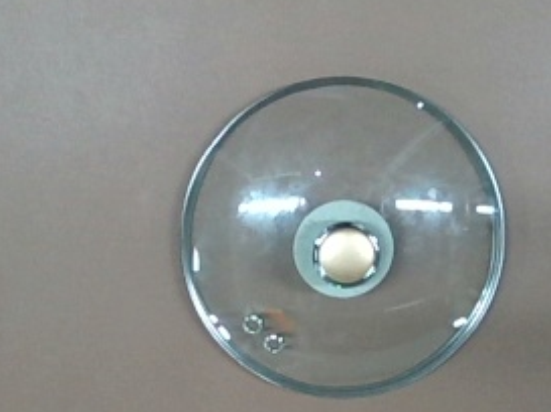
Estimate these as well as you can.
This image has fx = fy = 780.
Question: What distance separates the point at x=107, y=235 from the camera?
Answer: Approx. 0.589 m

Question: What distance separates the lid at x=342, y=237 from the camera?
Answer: Approx. 0.521 m

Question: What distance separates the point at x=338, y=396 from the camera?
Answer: Approx. 0.595 m

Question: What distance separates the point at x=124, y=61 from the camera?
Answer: Approx. 0.579 m

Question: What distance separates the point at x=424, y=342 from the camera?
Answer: Approx. 0.592 m

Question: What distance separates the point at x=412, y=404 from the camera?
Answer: Approx. 0.597 m

